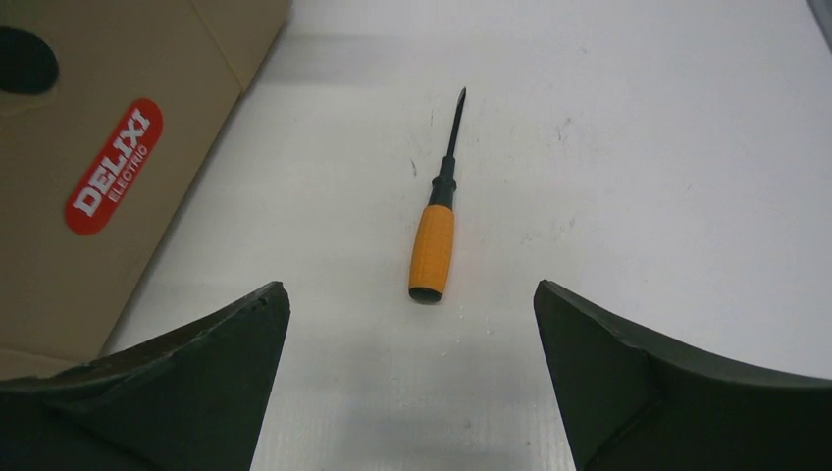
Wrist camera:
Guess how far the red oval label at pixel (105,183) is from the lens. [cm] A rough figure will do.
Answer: 21
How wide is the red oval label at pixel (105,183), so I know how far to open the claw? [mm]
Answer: 21
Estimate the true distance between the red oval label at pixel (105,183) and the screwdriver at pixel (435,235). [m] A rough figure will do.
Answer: 0.17
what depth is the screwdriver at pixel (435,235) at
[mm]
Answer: 237
